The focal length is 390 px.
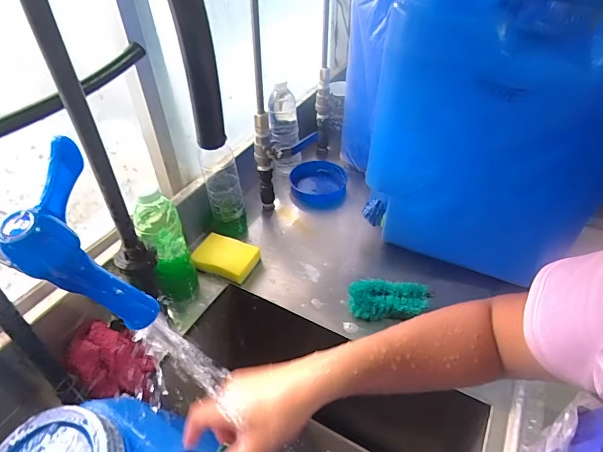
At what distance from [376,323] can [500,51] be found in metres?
0.396

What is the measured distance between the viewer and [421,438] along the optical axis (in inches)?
30.32

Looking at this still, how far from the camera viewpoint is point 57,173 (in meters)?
0.203

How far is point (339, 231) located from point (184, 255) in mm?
315

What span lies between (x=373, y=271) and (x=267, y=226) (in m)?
0.230

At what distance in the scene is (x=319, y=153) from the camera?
0.943 m

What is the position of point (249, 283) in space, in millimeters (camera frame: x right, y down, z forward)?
(-88, 97, 668)

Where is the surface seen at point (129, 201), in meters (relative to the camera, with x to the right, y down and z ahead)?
(-0.324, -0.045, 0.746)

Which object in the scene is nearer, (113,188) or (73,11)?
(113,188)

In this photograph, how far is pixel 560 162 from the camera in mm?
490

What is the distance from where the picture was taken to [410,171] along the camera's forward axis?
58.0 cm

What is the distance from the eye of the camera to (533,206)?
20.75 inches

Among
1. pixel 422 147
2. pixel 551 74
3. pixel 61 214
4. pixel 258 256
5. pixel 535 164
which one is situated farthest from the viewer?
pixel 258 256

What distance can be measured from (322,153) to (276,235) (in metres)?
0.292

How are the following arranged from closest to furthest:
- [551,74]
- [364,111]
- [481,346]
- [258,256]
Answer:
[481,346] < [551,74] < [258,256] < [364,111]

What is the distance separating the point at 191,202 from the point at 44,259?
513 mm

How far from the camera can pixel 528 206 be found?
0.529 metres

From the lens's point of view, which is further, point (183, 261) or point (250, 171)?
point (250, 171)

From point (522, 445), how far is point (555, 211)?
0.973 ft

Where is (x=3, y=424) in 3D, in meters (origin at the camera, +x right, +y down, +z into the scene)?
(-0.370, 0.247, 0.491)

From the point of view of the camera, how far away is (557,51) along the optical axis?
0.454 meters

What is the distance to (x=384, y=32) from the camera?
0.669 metres

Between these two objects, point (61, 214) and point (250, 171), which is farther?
point (250, 171)
